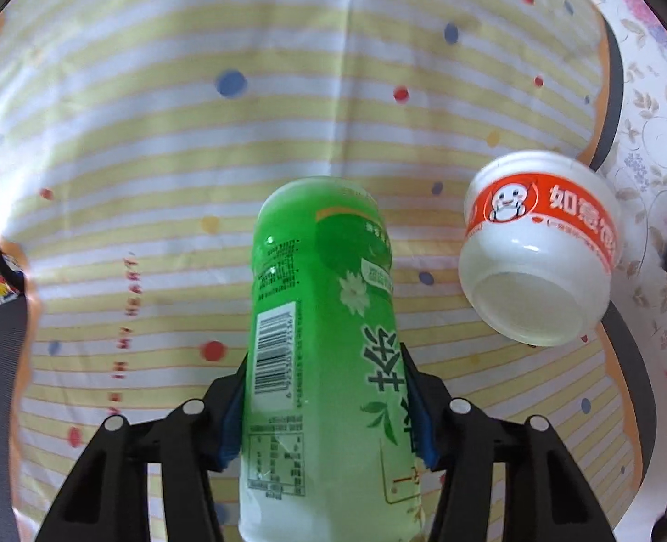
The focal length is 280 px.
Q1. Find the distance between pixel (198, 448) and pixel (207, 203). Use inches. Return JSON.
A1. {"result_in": 6.4}

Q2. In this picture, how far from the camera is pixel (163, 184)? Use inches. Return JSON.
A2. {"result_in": 6.3}

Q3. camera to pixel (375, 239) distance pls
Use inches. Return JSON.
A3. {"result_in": 4.7}

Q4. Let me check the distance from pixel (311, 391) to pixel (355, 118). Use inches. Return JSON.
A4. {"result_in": 6.2}

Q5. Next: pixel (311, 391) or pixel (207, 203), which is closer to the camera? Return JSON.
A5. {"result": "pixel (311, 391)"}

